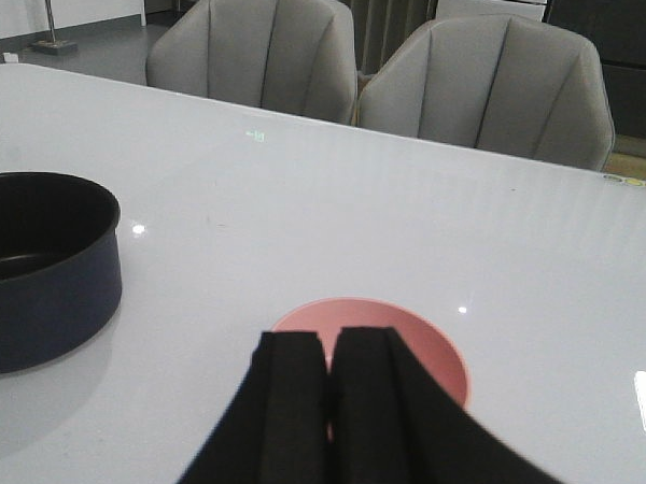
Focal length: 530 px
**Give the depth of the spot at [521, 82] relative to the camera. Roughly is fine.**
106 centimeters

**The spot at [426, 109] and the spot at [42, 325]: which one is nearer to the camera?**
The spot at [42, 325]

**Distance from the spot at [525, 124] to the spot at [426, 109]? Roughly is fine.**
20 centimeters

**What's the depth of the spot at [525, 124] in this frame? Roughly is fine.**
106 centimeters

